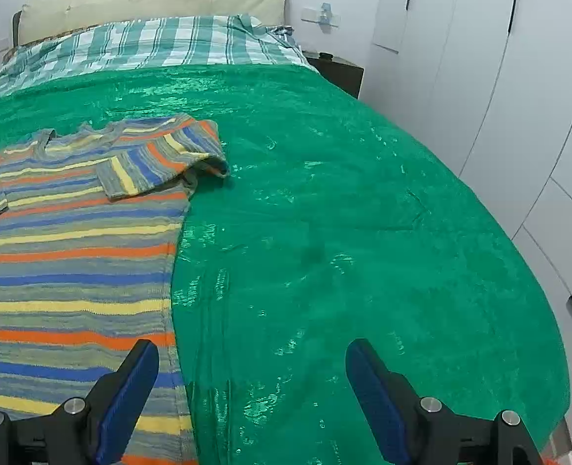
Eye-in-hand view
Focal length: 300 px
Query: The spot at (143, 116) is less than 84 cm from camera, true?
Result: yes
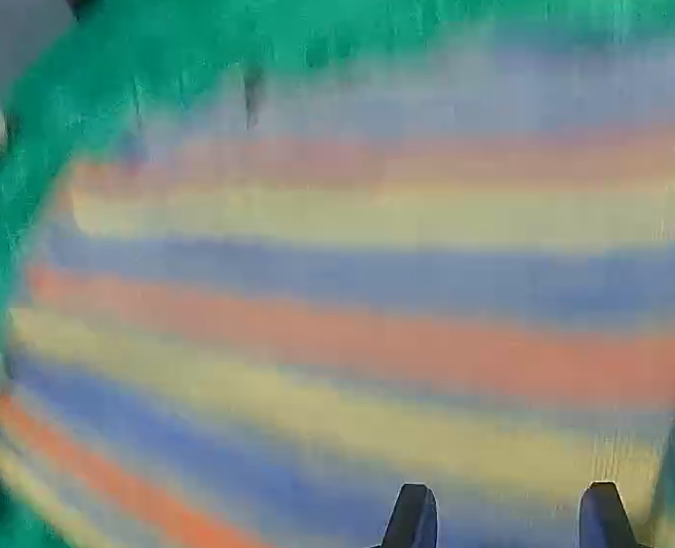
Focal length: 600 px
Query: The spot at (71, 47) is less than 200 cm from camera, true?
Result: yes
